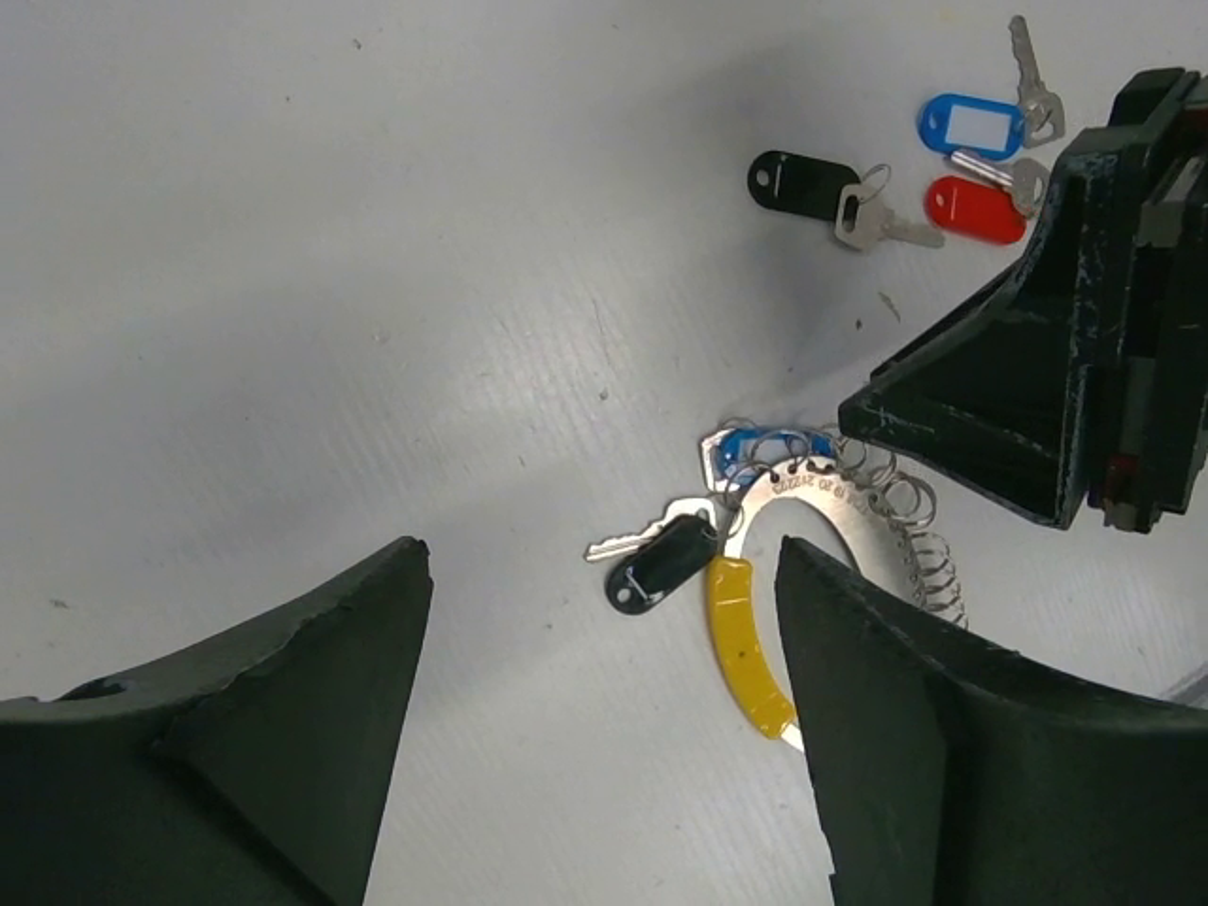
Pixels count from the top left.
Is it true that the black tag at (x=789, y=184) is anywhere but the right half of the image?
A) no B) yes
A
Which way should a virtual pan shift the view, right or left, so that the blue tag at (x=954, y=121) drifts toward the centre?
A) right B) left
A
Looking at this photo directly, which side of the picture is the red tag at (x=971, y=208) on, left or right?
A) left B) right
B
From the viewpoint of someone standing in front of the camera but facing away from the lens, on which side, right or left, does the red tag at (x=971, y=208) sit relative to the black tag at (x=789, y=184)?
A) right B) left
A
Is there more horizontal room between the blue tag at (x=954, y=121) and the right edge of the photo than between it and the left edge?
A) yes B) no
B
